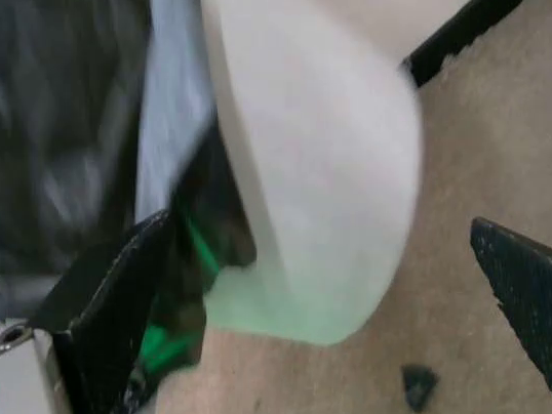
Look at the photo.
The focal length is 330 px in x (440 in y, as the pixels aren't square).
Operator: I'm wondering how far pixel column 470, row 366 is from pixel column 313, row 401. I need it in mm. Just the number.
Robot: 228
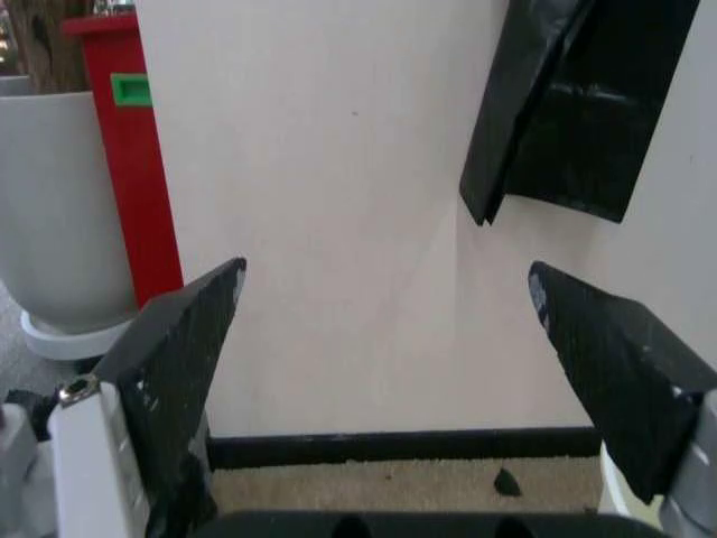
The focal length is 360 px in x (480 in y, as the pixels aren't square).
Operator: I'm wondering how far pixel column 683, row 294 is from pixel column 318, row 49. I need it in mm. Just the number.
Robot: 653
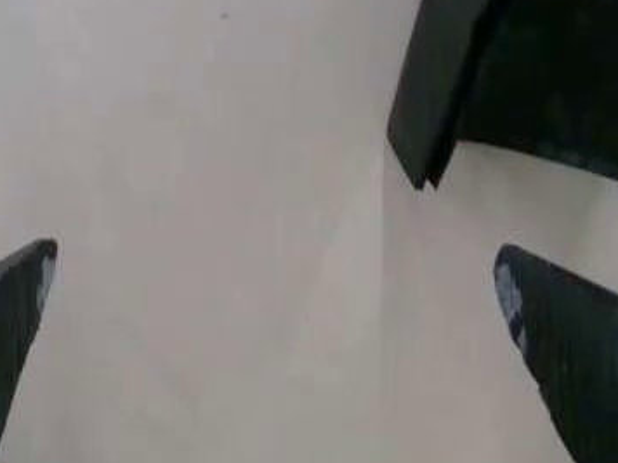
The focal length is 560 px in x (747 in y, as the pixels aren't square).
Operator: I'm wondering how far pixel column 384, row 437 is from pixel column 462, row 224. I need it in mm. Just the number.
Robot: 208
